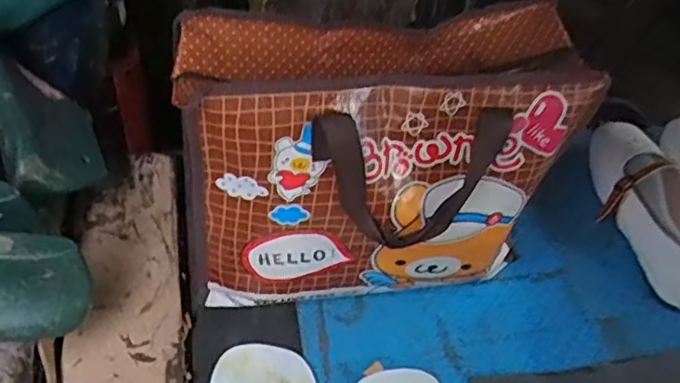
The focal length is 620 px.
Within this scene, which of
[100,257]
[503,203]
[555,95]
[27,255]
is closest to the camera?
[27,255]

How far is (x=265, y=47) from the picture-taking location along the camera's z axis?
47.7 centimetres

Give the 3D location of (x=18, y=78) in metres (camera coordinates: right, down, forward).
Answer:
(-0.303, -0.106, 0.578)

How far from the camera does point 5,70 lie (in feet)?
1.850

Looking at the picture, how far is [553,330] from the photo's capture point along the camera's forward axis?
612 millimetres

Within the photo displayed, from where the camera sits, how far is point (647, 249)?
2.148ft

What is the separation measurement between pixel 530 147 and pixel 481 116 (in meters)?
0.051

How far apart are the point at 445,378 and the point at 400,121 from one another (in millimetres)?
244

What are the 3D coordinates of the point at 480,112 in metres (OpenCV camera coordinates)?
(0.106, -0.059, 0.474)

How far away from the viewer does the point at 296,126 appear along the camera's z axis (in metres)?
0.434

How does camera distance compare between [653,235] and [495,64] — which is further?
[653,235]

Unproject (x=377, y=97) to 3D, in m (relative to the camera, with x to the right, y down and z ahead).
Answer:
(0.028, -0.069, 0.459)

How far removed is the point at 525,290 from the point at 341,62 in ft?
1.026

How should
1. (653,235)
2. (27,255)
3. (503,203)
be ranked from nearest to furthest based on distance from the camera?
(27,255) → (503,203) → (653,235)

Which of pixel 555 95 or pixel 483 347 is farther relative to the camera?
pixel 483 347

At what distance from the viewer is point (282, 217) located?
482 millimetres

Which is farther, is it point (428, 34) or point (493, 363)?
point (493, 363)

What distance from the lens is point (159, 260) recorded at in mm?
586

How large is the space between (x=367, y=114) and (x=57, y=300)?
272 millimetres

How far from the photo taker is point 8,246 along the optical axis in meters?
0.429

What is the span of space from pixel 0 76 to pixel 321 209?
32.5cm

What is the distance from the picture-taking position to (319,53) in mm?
489

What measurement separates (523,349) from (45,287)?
0.425m
